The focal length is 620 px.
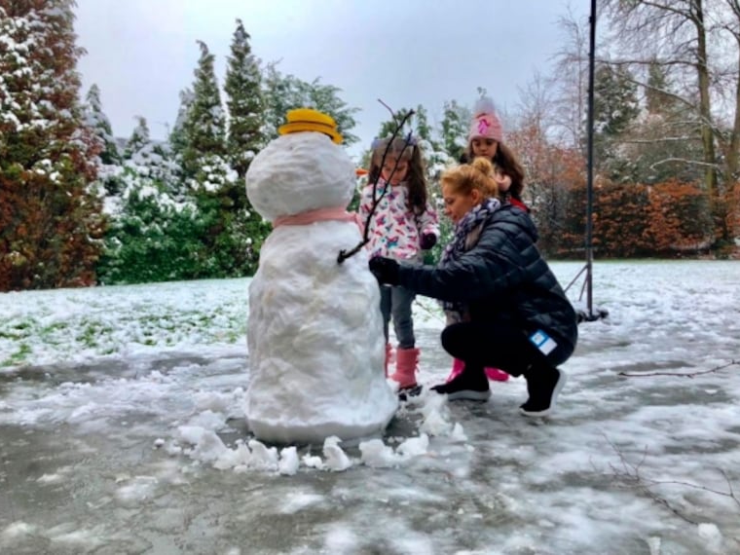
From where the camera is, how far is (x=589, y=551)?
62.4 inches

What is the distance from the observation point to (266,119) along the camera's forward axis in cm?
1568

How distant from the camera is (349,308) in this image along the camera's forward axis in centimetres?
247

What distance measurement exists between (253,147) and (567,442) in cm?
1256

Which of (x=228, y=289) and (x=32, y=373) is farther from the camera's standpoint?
(x=228, y=289)

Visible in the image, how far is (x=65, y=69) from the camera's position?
469 inches

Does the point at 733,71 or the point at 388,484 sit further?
the point at 733,71

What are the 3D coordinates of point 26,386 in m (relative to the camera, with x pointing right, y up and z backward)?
(-2.13, -0.67, -3.85)

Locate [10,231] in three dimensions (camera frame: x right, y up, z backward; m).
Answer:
(-6.33, 0.81, -10.90)

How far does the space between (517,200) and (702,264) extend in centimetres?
1297

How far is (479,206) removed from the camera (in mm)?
3020

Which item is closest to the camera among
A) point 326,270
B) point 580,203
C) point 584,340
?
point 326,270

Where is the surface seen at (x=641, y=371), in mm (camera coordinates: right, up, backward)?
(1699, -588, -3886)

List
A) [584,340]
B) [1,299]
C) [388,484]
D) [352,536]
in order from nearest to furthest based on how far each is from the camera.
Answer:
[352,536], [388,484], [584,340], [1,299]

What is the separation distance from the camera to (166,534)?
1.73 meters

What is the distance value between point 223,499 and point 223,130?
13.4m

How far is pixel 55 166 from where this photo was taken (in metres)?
11.0

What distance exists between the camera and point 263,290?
99.5 inches

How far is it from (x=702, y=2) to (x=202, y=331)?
15.4 m

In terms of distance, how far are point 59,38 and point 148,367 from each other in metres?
9.98

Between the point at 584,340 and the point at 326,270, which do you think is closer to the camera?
the point at 326,270

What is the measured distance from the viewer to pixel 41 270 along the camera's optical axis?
37.1 feet

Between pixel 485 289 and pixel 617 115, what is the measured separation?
74.5 feet
